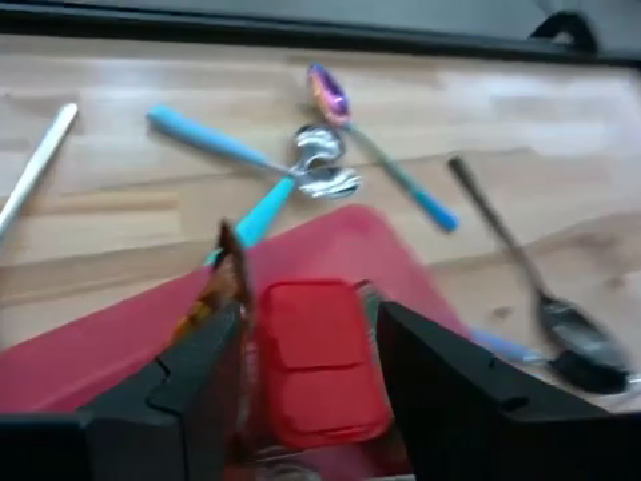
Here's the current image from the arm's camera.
(1) side-to-side offset of the brown packet seen at [223, 273] from fingertips
Solution: left by 2.7 centimetres
(2) My camera shows the red-lidded jar seen at [310, 361]; should I move up or down in this frame to point straight at it?
Solution: down
(3) What forward distance along the gripper's axis separates the fingertips from the brown packet seen at [223, 273]?
Solution: 4.5 centimetres
